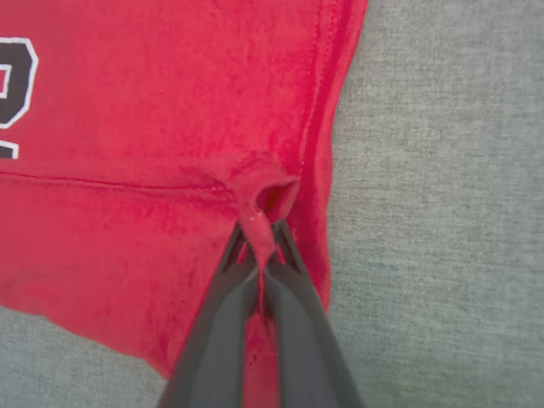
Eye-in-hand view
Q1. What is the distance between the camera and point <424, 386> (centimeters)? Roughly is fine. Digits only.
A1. 10

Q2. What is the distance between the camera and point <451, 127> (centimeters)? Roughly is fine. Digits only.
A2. 11

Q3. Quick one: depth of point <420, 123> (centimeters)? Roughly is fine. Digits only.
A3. 11

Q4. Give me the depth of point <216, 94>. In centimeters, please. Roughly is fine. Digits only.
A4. 12

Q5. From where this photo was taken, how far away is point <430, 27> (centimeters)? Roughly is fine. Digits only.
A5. 11

